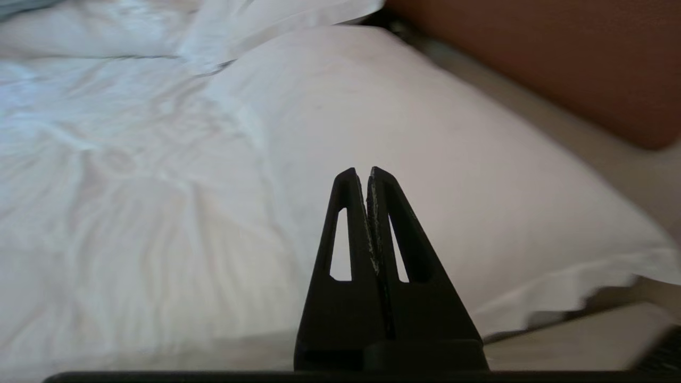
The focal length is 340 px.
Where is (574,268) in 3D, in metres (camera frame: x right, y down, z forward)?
(0.251, 0.081, 0.365)

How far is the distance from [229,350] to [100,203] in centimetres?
33.3

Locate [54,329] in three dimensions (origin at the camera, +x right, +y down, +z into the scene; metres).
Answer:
(-0.323, 0.153, 0.383)

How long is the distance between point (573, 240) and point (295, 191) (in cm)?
31.0

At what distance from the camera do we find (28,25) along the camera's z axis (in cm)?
102.0

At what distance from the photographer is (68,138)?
0.692 metres

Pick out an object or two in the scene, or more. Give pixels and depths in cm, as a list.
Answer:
- large white pillow (404,139): 38.0 cm
- brown headboard (558,64): 55.2 cm

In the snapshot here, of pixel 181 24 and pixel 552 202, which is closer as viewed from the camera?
pixel 552 202

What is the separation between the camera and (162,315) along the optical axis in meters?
0.397

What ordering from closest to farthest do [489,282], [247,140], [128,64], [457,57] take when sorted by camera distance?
[489,282] < [247,140] < [457,57] < [128,64]

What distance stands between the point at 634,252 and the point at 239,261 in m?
0.479

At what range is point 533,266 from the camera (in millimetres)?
330

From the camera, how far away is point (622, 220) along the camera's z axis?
14.65 inches

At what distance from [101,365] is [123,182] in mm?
310

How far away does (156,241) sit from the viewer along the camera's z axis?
0.474 m

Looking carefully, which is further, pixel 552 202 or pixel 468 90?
pixel 468 90

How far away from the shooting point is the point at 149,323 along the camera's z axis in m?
0.392

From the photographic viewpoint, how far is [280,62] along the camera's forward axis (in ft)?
1.906
